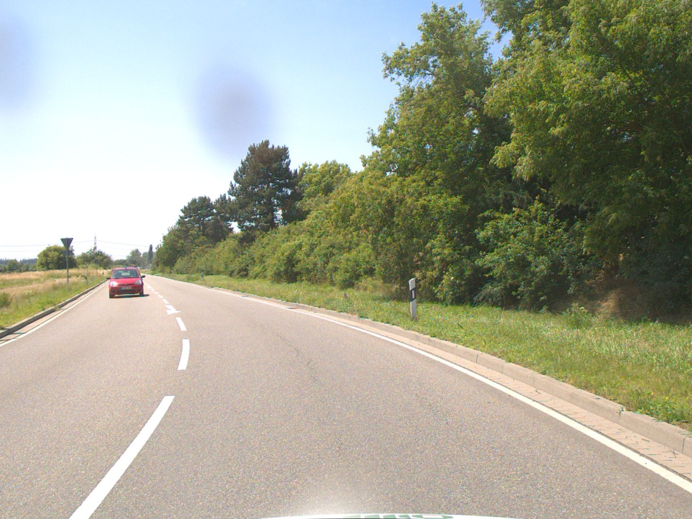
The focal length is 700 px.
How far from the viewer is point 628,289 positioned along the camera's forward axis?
17198 mm

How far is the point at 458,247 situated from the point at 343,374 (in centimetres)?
1467

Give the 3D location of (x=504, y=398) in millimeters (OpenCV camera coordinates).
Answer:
(1773, 1482, 7799)

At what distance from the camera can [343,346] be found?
42.0 feet

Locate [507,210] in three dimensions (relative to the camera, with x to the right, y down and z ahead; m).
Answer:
(5.04, -1.45, 21.62)

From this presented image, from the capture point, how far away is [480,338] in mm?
11939

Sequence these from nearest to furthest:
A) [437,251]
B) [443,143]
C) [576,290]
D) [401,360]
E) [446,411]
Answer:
[446,411], [401,360], [576,290], [437,251], [443,143]

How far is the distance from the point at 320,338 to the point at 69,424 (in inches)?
287

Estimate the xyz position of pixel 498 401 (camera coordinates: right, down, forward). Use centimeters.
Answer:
(166, 147, 757)

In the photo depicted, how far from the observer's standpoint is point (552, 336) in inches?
464

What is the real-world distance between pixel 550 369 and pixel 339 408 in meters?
2.91

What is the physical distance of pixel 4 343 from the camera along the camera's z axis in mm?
15291

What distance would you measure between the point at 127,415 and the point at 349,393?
2484 mm

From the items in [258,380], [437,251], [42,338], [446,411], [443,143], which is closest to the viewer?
[446,411]

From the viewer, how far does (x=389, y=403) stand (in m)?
7.69

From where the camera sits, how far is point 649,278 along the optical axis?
1535 centimetres

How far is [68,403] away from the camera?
26.8 ft

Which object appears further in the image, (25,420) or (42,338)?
(42,338)

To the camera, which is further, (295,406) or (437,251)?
(437,251)

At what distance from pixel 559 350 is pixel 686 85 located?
620cm

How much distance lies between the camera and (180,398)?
815 centimetres

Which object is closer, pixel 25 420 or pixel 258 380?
pixel 25 420

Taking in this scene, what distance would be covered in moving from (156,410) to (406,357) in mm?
4792
